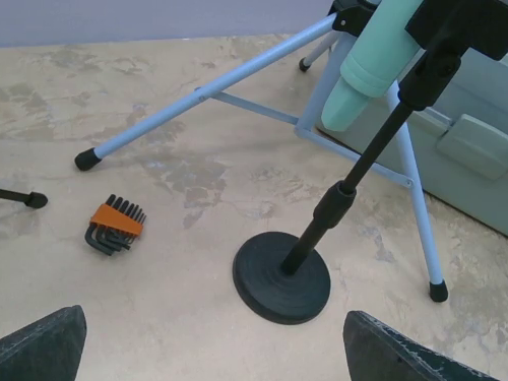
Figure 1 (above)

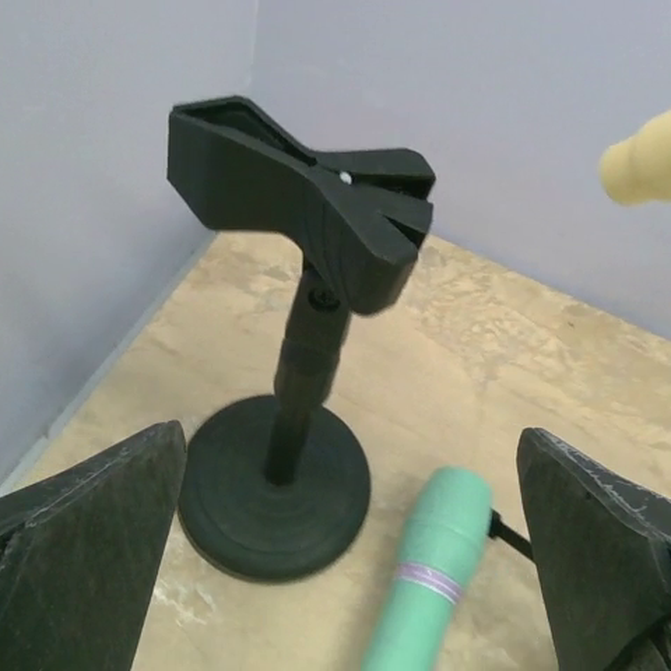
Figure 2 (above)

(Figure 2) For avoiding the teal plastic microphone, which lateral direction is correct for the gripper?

left

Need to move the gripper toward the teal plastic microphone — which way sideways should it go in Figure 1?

right

